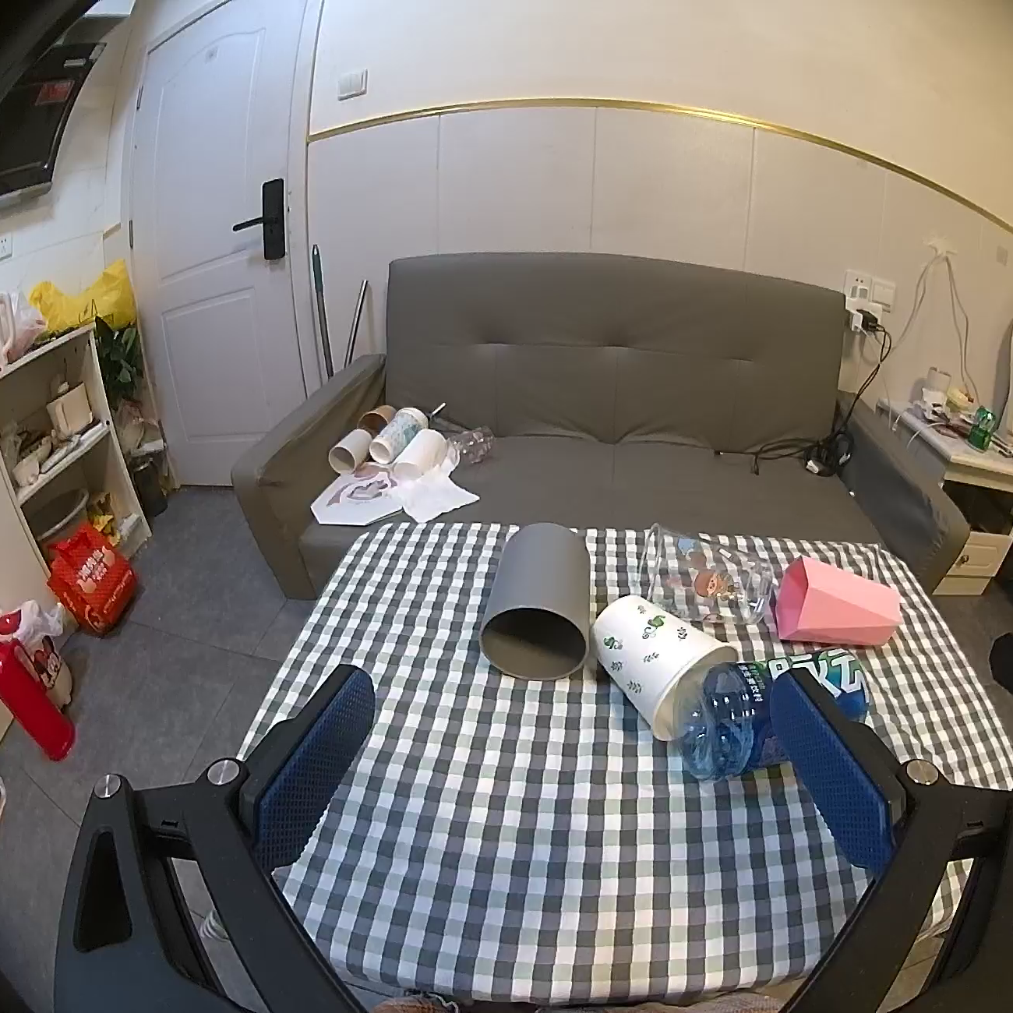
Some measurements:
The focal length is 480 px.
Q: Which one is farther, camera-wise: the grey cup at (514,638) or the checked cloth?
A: As for the grey cup at (514,638) and the checked cloth, the farther away is the grey cup.
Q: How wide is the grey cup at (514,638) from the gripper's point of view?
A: The grey cup at (514,638) measures 2.6 inches across.
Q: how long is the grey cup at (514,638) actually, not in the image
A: The physical length of the grey cup at (514,638) comes to roughly 4.5 inches.
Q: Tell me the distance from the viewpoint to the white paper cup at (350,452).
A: The distance from the camera to the white paper cup at (350,452) is 37.8 inches.
